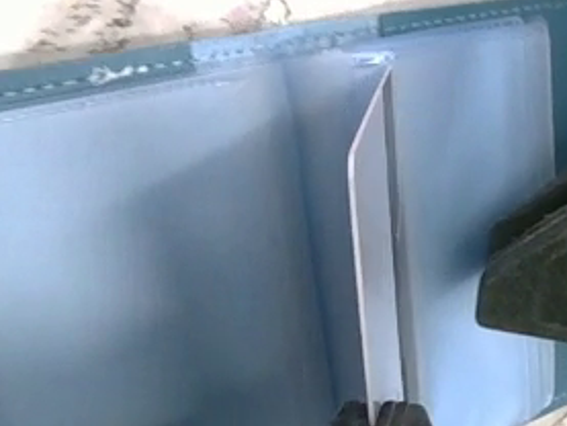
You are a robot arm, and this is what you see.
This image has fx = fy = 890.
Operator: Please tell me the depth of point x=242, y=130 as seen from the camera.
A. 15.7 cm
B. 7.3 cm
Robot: A
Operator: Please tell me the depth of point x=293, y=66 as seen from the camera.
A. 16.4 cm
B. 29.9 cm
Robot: A
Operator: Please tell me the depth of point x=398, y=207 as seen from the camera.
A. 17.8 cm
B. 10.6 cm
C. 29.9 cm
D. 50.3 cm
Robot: A
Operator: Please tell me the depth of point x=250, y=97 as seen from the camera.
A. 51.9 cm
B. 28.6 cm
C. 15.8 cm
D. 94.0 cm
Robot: C
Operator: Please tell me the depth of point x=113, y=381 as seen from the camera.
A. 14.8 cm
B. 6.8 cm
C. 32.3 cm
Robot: A
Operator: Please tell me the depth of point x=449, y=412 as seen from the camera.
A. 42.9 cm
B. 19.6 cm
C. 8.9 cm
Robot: B
